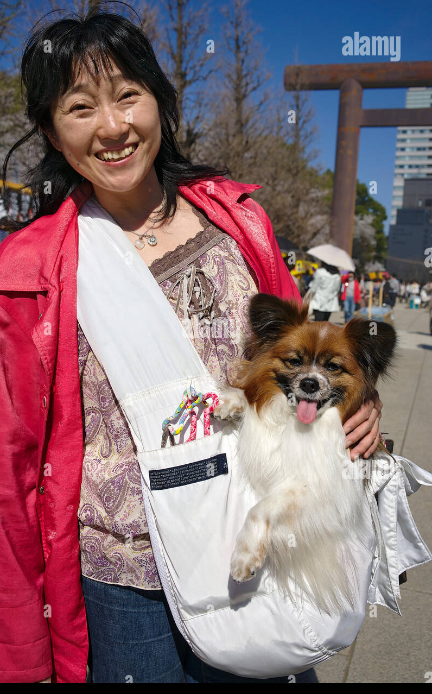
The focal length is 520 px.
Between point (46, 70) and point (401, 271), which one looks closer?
point (46, 70)

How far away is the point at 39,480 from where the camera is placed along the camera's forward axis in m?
1.69

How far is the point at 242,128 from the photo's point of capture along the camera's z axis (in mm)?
20105

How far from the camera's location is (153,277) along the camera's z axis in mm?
1757

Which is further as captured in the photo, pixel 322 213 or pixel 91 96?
pixel 322 213

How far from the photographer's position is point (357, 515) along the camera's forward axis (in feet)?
6.12

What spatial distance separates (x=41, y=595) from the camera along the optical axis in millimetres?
1689

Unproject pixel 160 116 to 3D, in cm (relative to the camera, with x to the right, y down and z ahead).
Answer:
(-22, -89, 203)

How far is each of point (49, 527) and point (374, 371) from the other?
136 centimetres

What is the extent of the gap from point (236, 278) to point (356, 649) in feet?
9.11

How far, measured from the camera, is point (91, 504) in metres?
1.69

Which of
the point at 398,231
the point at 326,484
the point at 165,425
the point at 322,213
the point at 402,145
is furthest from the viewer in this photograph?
the point at 398,231

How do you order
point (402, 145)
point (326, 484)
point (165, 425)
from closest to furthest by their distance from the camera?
point (165, 425)
point (326, 484)
point (402, 145)

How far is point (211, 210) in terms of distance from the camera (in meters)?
2.04

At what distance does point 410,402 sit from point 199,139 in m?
8.89

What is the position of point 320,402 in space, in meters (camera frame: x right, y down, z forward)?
(0.41, 0.22, 2.03)

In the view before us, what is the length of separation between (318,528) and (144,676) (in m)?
0.79

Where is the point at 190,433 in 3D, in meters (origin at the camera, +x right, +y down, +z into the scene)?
(-0.08, 0.27, 1.62)

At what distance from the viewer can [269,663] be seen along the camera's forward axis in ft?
4.89

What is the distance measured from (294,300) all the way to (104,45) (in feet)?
3.86

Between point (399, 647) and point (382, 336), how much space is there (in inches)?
95.2

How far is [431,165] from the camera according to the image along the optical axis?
3608 cm

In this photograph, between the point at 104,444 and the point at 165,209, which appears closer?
the point at 104,444
